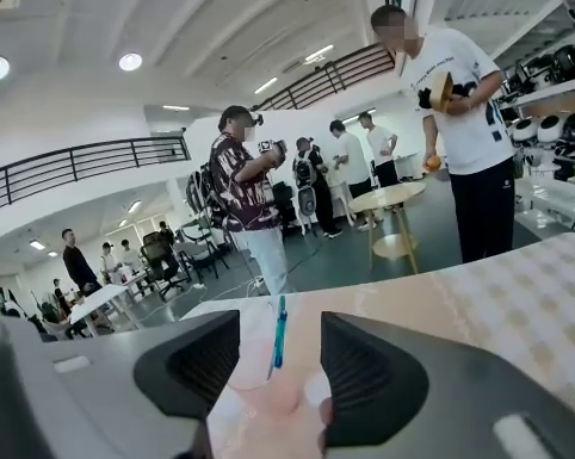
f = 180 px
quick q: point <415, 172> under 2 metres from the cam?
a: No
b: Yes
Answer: a
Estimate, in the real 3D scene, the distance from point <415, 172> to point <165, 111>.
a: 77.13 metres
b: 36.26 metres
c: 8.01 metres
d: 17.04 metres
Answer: c
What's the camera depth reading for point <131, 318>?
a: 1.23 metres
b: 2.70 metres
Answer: a
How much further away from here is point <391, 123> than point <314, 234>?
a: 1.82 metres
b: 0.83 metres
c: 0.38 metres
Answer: b
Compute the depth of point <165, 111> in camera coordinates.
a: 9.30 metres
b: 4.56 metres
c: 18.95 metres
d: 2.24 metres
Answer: b
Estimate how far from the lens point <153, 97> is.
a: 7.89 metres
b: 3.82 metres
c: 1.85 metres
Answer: b
